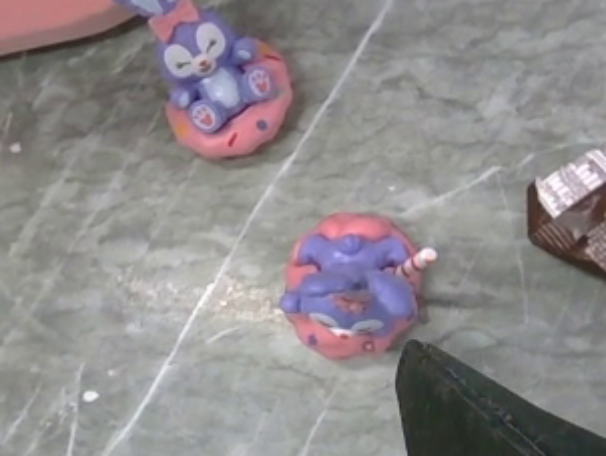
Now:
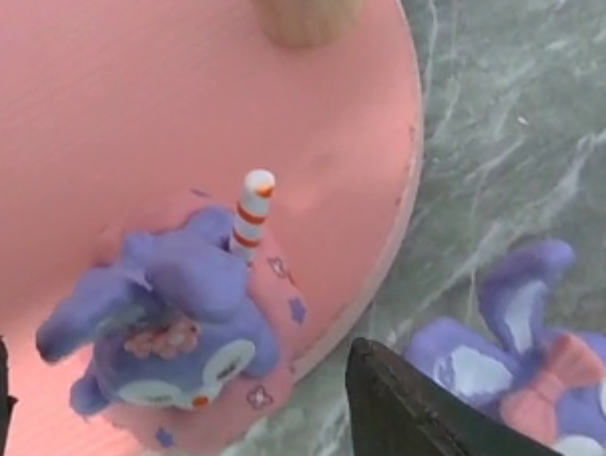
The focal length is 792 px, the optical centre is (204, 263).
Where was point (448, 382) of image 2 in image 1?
out of view
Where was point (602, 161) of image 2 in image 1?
out of view
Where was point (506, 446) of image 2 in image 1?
on the gripper
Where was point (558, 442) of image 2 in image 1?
[172, 44]
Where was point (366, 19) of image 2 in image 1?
out of view
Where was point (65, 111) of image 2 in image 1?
out of view
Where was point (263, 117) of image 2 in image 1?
out of view
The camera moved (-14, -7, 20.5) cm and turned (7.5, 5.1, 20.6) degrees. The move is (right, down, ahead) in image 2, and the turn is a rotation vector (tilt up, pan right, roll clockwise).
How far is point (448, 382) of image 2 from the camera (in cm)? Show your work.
In image 1: out of view, so can't triangulate
Estimated depth ≈ 14.0 cm
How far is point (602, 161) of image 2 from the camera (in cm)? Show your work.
In image 1: out of view, so can't triangulate
Estimated depth ≈ 21.0 cm
